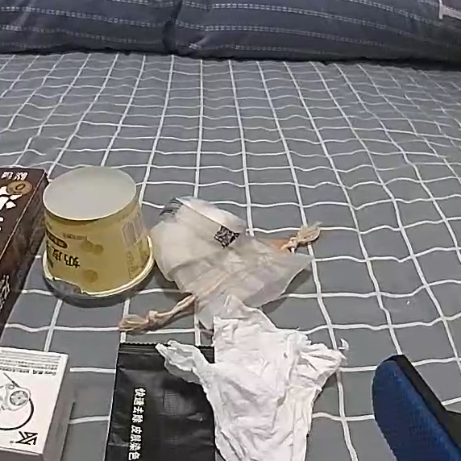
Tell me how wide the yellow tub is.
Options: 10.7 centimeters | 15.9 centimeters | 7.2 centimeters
7.2 centimeters
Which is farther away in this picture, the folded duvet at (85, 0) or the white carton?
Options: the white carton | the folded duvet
the folded duvet
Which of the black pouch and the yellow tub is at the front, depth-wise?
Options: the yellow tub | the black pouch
the black pouch
